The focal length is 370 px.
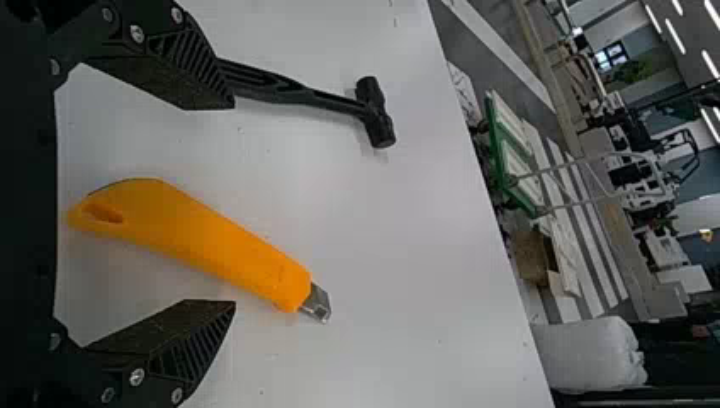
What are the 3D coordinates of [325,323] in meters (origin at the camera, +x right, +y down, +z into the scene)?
(-0.027, 0.081, 0.245)

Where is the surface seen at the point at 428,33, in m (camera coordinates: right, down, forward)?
(0.102, -0.275, 0.596)

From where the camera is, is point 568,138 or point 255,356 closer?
point 255,356

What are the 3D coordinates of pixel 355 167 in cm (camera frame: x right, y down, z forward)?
(-0.9, -3.1, 32.8)

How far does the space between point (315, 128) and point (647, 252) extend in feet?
30.22

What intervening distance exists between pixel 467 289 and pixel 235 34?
0.33 m

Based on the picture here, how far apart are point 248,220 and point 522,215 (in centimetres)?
307.5

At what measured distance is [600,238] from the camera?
541.9 cm

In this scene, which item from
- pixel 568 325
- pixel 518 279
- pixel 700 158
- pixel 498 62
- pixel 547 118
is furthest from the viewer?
pixel 700 158

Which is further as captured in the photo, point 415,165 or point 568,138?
point 568,138

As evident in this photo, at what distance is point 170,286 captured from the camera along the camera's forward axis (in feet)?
0.60

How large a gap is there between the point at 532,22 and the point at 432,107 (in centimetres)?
764.1

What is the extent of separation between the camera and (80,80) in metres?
0.18

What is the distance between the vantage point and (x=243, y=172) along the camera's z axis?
238 millimetres

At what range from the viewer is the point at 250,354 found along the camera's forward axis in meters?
0.20

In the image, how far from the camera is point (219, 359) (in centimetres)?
18.8

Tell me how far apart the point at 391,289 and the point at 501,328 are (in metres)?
0.20

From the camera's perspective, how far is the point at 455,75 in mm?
2988

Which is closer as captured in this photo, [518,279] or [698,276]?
[518,279]

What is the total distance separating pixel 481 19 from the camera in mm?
4477

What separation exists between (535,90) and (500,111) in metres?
3.31

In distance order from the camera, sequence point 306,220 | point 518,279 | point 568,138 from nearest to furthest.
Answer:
point 306,220 → point 518,279 → point 568,138

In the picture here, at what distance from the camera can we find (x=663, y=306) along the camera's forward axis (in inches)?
212.07
